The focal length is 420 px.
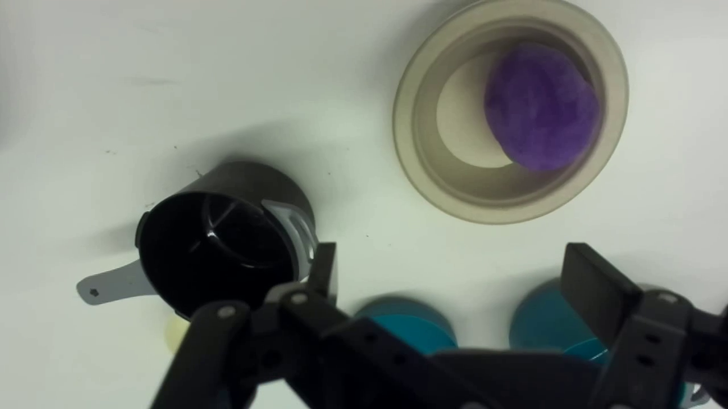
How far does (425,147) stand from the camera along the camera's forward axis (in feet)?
1.029

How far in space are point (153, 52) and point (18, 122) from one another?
0.138 meters

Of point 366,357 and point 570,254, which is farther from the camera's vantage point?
point 570,254

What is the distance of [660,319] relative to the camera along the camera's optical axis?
102 mm

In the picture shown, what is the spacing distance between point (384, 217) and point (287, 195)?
0.092 metres

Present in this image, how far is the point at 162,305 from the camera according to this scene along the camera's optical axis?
41.5 centimetres

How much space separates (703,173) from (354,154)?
28.0cm

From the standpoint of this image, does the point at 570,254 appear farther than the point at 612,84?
No

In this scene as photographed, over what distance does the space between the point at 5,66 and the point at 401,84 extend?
0.311m

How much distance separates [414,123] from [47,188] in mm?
327

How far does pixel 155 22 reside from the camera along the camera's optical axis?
1.013ft

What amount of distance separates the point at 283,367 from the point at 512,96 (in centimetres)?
22.2

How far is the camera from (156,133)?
13.52 inches

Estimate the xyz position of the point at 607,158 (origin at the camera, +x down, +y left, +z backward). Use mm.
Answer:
(-33, -167, -290)

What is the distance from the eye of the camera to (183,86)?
327 mm

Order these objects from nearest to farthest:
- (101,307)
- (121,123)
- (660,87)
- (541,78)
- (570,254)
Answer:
1. (570,254)
2. (541,78)
3. (660,87)
4. (121,123)
5. (101,307)

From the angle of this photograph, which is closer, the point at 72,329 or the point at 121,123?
the point at 121,123

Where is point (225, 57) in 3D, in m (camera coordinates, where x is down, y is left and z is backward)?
(-0.113, 0.107, -0.316)

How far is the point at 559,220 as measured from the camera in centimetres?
35.6

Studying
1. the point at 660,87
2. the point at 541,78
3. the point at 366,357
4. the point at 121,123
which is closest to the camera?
the point at 366,357

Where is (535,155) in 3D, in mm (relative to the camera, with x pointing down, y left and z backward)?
(-32, -105, -260)

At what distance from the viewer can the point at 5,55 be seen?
32.5 centimetres

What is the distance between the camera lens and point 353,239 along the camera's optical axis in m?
0.373
